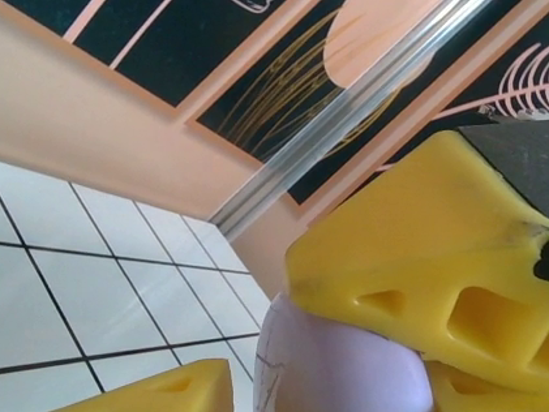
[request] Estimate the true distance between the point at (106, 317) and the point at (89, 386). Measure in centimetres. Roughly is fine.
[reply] 7 cm
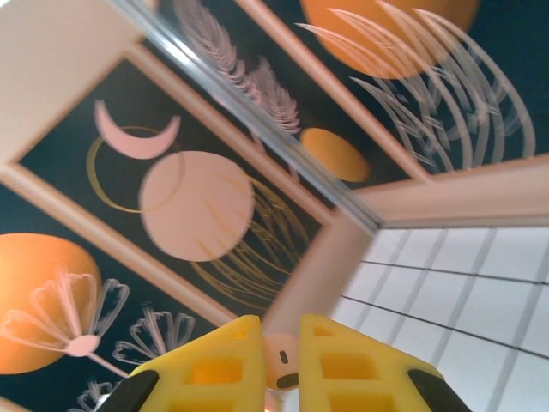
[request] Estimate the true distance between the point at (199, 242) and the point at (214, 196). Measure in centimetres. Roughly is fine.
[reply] 11 cm
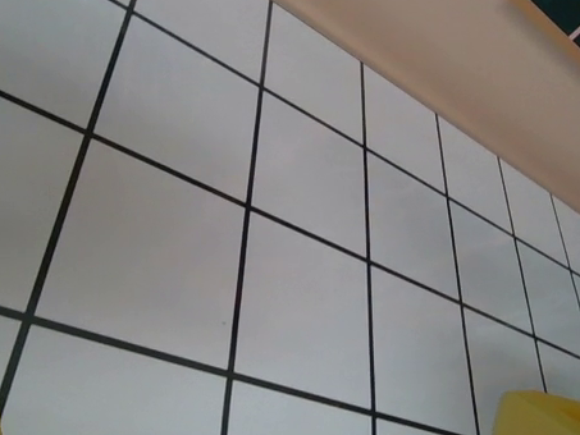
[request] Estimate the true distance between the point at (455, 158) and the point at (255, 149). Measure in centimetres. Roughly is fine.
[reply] 25 cm
